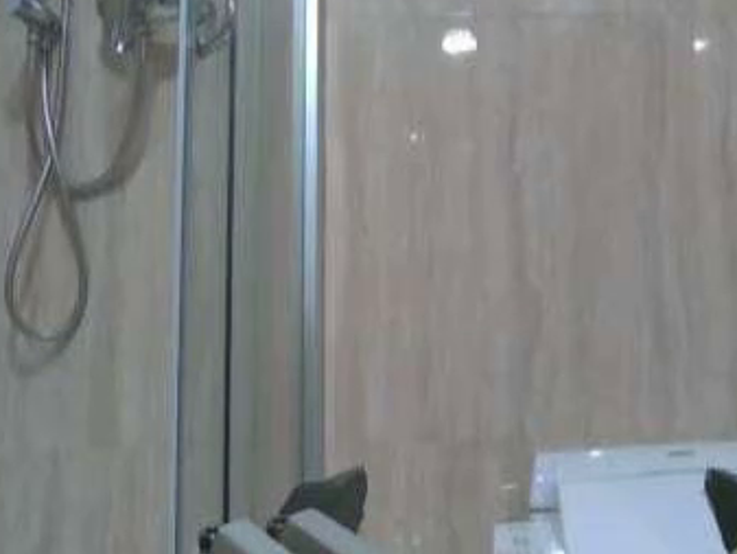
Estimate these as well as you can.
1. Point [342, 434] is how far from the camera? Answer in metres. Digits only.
1.34
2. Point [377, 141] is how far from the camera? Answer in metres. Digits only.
1.36
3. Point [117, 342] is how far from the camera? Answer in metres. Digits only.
1.40
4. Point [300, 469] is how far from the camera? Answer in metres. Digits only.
1.34
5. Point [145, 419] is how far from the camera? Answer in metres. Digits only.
1.38
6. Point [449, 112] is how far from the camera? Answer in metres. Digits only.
1.35
